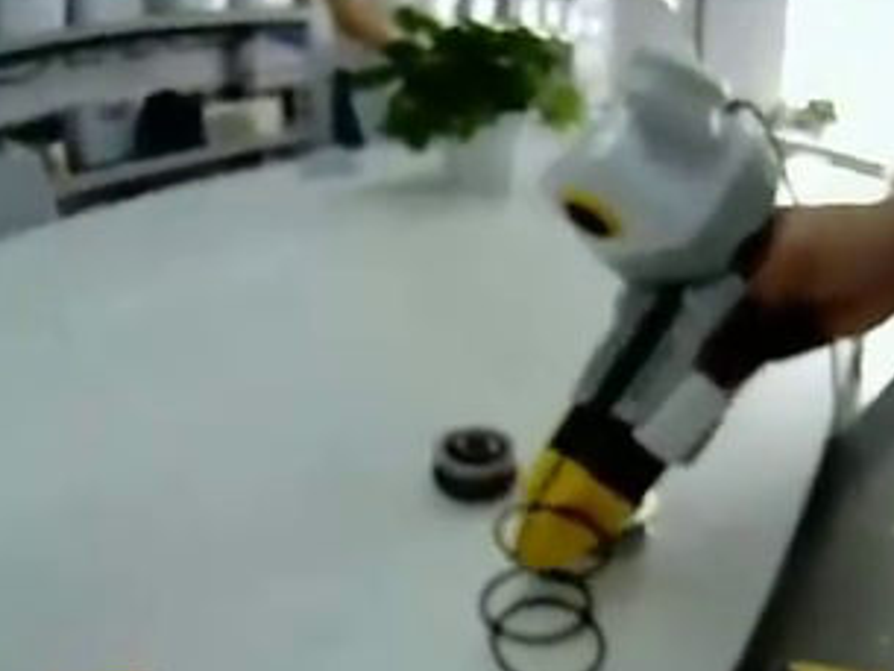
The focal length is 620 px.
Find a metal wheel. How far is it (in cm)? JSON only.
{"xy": [473, 464], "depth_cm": 29.7}
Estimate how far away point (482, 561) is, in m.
0.263
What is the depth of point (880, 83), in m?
3.491
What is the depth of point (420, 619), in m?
0.234
